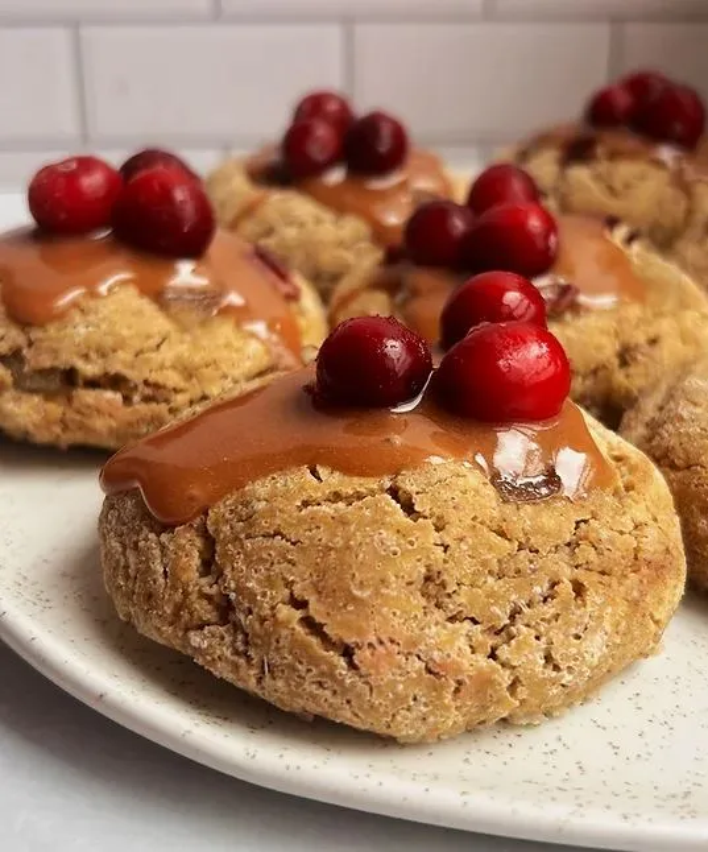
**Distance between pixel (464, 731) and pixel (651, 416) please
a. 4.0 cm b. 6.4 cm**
b

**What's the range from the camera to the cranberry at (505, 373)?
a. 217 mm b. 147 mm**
a

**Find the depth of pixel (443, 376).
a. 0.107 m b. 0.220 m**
b

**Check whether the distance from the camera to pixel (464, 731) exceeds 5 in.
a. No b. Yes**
b

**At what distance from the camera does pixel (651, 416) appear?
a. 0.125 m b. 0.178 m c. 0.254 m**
c

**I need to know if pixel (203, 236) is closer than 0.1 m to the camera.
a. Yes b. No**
b

